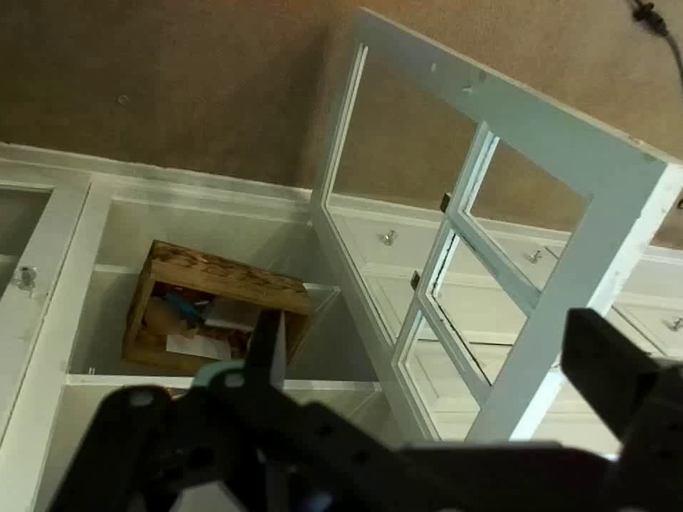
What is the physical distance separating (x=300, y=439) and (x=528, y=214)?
57.59 inches

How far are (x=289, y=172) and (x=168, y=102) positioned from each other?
13.94 inches

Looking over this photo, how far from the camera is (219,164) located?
53.88 inches

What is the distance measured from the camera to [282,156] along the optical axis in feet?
4.554

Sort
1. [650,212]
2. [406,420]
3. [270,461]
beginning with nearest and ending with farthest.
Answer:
[270,461] → [650,212] → [406,420]

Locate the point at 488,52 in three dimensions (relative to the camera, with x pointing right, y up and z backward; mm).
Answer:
(364, 507, -1311)

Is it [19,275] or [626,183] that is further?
[19,275]

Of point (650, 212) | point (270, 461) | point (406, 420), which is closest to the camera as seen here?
point (270, 461)

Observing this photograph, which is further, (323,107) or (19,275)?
(323,107)

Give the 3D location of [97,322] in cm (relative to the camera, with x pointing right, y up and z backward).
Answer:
(-44.9, -12.3, -95.0)

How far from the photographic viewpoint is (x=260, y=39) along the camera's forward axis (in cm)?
118.9

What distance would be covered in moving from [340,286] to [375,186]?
0.461 metres

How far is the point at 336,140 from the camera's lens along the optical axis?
3.870 feet

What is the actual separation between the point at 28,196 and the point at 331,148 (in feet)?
2.183

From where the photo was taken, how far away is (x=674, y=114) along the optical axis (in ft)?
5.061

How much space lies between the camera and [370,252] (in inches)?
46.16

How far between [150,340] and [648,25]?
1.442m

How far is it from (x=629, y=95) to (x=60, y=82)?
1.467m

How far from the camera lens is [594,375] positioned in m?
0.144

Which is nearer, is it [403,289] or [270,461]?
[270,461]

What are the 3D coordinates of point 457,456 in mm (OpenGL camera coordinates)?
(21, -36, -95)

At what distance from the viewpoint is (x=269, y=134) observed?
1339 mm

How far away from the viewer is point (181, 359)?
952 millimetres
